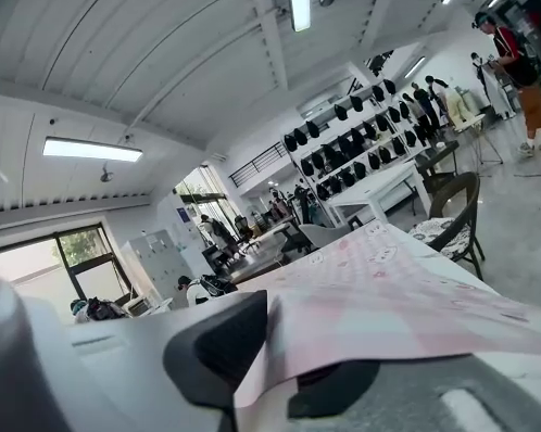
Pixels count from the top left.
- Which one is closer to the lens, pixel x=376, y=128 or pixel x=243, y=112, in this image? Return JSON.
- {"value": "pixel x=376, y=128"}
- Can you tell how far pixel x=208, y=113 is from the camera, in centimetres? Return JSON.
- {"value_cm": 223}
- What depth would a depth sensor at the camera report for pixel x=302, y=169, in centimetres? Return JSON.
- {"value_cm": 210}
- How far away from the viewer does pixel x=376, y=140 sit, in centimetres? Return JSON.
- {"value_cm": 188}
- Pixel x=392, y=105 to pixel x=243, y=112, how far, in centimetres? Return JSON.
- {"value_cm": 248}
- Compute the depth of pixel x=392, y=105 in camera coordinates. I need it in centimetres. Return JSON.
- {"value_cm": 175}
- Along the viewing direction, how far away is pixel x=423, y=145, in centimetres? Return JSON.
- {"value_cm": 172}
